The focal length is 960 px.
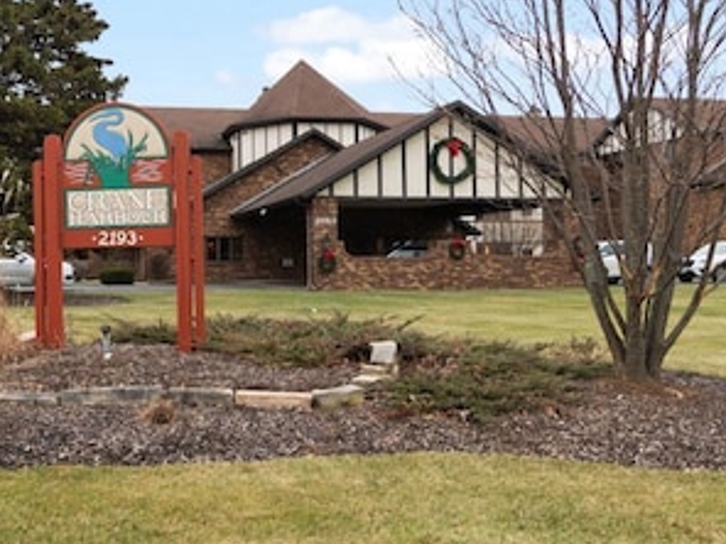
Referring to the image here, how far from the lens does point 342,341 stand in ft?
27.1

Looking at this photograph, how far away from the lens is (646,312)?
713 centimetres

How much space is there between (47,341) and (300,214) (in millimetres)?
26040

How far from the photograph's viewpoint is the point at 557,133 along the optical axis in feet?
23.0

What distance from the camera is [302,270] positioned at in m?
34.5

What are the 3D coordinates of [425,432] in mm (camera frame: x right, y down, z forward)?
(365, 980, 6039)

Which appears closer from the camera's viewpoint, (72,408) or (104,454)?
(104,454)

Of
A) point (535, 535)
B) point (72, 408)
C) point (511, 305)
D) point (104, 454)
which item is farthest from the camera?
point (511, 305)

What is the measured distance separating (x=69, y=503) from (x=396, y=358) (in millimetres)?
3855

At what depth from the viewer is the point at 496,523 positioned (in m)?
4.36

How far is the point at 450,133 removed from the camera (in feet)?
91.2

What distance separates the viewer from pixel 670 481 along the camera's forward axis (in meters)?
5.20

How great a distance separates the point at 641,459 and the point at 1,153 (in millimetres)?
19050

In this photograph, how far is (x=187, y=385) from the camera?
22.0 ft

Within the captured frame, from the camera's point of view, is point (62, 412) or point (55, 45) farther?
point (55, 45)

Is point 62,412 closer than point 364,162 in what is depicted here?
Yes

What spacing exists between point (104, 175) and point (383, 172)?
19.5 m

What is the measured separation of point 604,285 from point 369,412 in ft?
6.44

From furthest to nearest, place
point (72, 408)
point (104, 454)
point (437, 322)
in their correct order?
point (437, 322), point (72, 408), point (104, 454)

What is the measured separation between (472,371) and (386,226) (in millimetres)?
27683

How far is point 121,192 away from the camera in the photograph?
8302 millimetres

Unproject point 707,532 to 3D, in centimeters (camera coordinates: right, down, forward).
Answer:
(143, 110, 437)

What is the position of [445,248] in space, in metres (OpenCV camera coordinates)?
(2.33, -0.70, 28.83)
